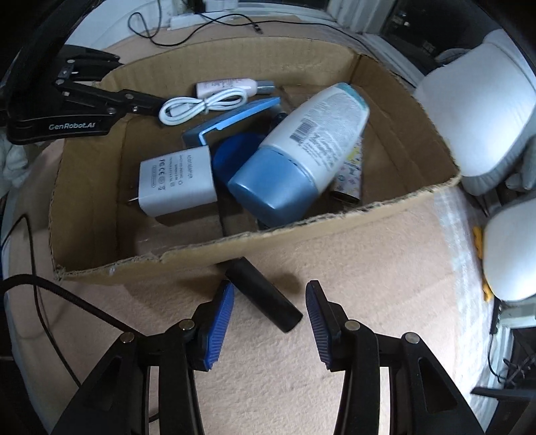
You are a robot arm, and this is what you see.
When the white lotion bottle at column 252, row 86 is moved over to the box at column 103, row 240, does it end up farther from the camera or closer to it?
closer
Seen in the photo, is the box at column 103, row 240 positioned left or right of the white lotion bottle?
left
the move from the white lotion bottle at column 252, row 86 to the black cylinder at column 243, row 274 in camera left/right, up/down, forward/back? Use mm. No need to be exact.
left by 0, then down by 156, then back by 33
